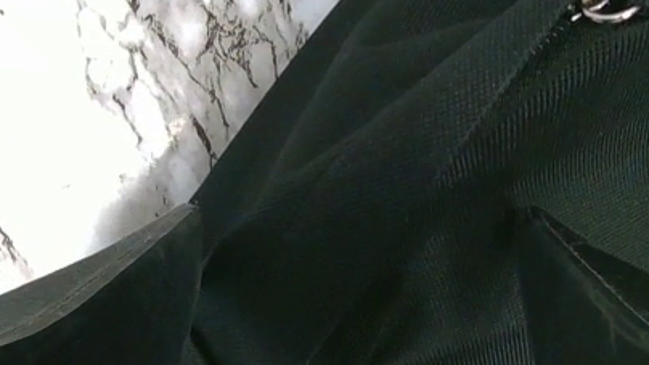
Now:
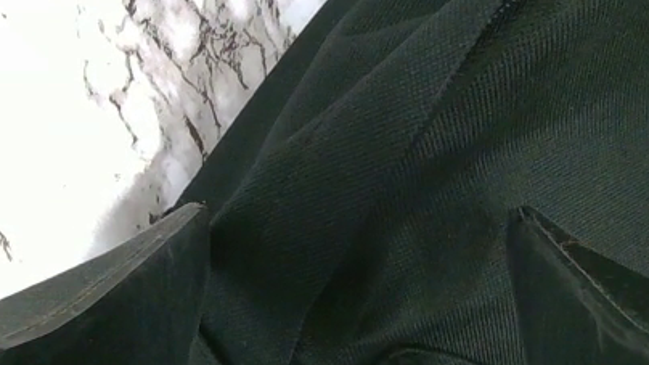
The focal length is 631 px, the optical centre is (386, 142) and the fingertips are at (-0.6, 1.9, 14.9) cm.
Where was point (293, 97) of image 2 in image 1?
[309, 109]
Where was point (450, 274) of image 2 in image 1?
[470, 301]
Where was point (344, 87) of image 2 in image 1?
[363, 114]
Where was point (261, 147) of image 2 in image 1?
[276, 158]
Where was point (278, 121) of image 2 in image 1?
[294, 133]
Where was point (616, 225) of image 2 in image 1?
[642, 247]
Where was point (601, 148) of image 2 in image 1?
[631, 172]
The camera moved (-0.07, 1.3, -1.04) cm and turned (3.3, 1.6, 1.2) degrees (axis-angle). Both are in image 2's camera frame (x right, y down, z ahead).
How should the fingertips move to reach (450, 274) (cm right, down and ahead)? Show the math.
Match in image 1: (470, 301)
Lens distortion: small
With the camera's turn undone = (470, 301) rotated by (-3.3, -1.6, -1.2) degrees = (457, 338)
Shift in y = 338 − 274 = 64 px
Pixels from centre = 338 − 142 = 196 px
Depth = (focal length × move down − pixels from centre × move ahead) / shift = (631 × 1.3 − 196 × (-1.04)) / 64 = (820.3 − (-203.84)) / 64 = 1024.14 / 64 = 16.0 cm
Right of the camera = (x − centre x) × depth / focal length = (450 − 386) × 16.0 / 631 = 1.6 cm
Down from the camera = (y − centre y) × depth / focal length = (274 − 142) × 16.0 / 631 = 3.3 cm
Offset = (right, down, depth) − fingertips = (1.6, 3.3, 16.0) − (-0.6, 1.9, 14.9) = (2.2, 1.4, 1.1) cm
If I closed now, would that point be between the fingertips? maybe
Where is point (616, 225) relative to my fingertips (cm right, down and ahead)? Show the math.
Match in image 1: (642, 247)
Lens distortion: small
With the camera's turn undone = (642, 247) rotated by (-3.3, -1.6, -1.2) degrees = (627, 278)
Shift in y = 278 − 225 = 53 px
Pixels from centre = 278 − 142 = 136 px
Depth = (focal length × move down − pixels from centre × move ahead) / shift = (631 × 1.3 − 136 × (-1.04)) / 53 = (820.3 − (-141.44)) / 53 = 961.74 / 53 = 18.1 cm
Right of the camera = (x − centre x) × depth / focal length = (616 − 386) × 18.1 / 631 = 6.6 cm
Down from the camera = (y − centre y) × depth / focal length = (225 − 142) × 18.1 / 631 = 2.4 cm
Offset = (right, down, depth) − fingertips = (6.6, 2.4, 18.1) − (-0.6, 1.9, 14.9) = (7.2, 0.5, 3.2) cm
If I closed now, would that point be between the fingertips? no
